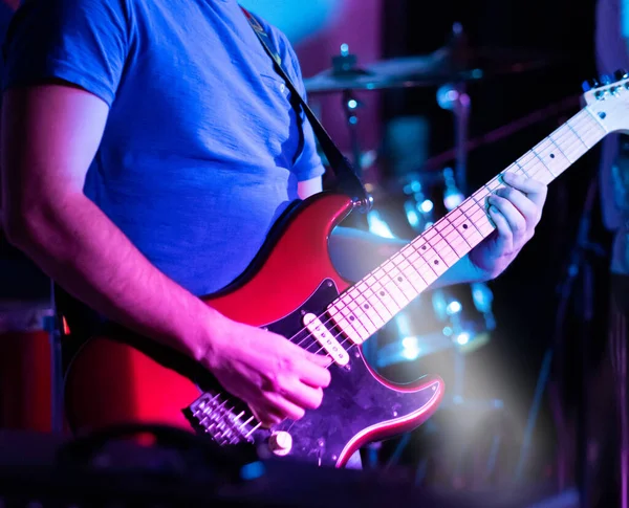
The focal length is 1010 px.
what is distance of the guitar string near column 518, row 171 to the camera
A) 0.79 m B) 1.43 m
B
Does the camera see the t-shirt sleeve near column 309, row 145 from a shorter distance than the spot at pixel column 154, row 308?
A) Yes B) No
B
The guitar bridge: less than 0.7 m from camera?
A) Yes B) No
B
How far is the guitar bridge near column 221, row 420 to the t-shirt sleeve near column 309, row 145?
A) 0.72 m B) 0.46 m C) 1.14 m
B
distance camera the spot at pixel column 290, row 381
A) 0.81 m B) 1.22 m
B
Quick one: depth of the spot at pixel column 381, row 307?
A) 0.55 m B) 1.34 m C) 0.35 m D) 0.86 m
B
